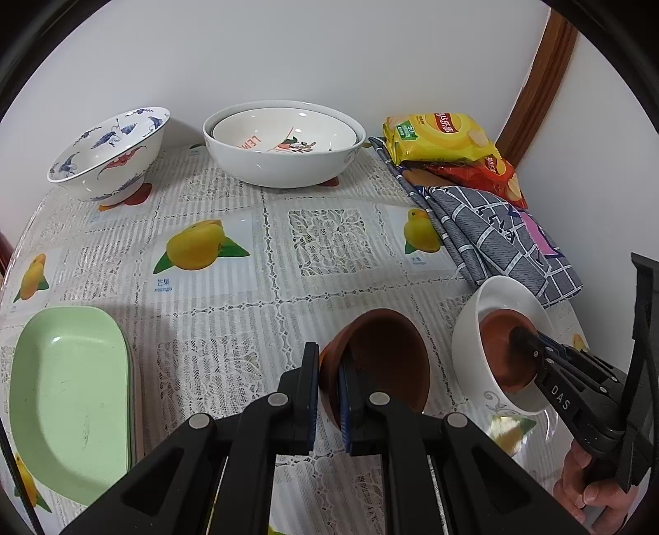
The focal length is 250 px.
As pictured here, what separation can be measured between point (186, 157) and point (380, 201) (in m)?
0.285

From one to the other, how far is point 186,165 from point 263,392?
1.021ft

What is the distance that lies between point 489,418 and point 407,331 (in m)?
0.152

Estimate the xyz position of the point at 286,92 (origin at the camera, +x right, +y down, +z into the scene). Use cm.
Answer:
(-6.0, -29.8, 30.3)

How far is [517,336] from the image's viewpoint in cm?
16.7

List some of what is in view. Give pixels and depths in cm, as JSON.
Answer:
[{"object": "brown bowl", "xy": [382, 361], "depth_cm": 13.1}]

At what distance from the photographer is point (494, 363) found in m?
0.169

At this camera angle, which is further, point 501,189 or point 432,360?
point 501,189

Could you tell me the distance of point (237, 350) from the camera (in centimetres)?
17.4

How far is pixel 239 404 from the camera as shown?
153 millimetres

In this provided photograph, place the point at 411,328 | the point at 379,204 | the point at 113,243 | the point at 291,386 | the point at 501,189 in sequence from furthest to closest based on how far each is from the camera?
the point at 501,189, the point at 379,204, the point at 113,243, the point at 411,328, the point at 291,386

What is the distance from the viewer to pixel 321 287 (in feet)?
0.708

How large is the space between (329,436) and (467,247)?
234 millimetres

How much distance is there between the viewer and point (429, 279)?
246 millimetres

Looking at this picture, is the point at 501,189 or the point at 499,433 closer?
the point at 499,433

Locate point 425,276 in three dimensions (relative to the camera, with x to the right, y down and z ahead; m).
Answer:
(0.103, -0.011, 0.248)

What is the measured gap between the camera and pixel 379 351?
0.432ft

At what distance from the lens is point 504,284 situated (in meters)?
0.187
